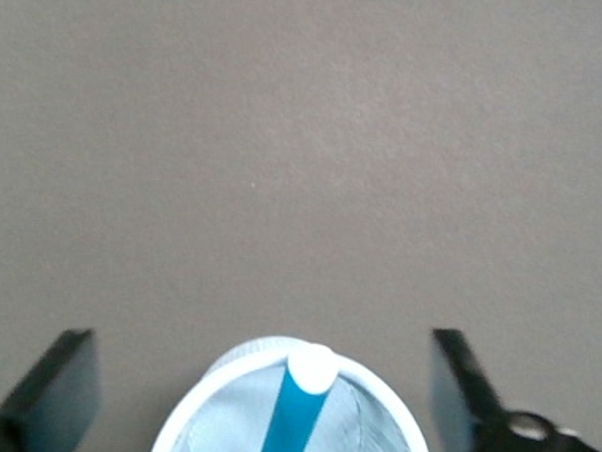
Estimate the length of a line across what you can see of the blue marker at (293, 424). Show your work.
Actual size ~ 1.3 cm
Opposite edges: (273, 416), (311, 432)
Size in pixels = sqrt((311 - 273)**2 + (432 - 416)**2) = 41 px
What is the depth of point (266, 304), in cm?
28.7
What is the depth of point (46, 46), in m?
0.304
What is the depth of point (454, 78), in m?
0.323
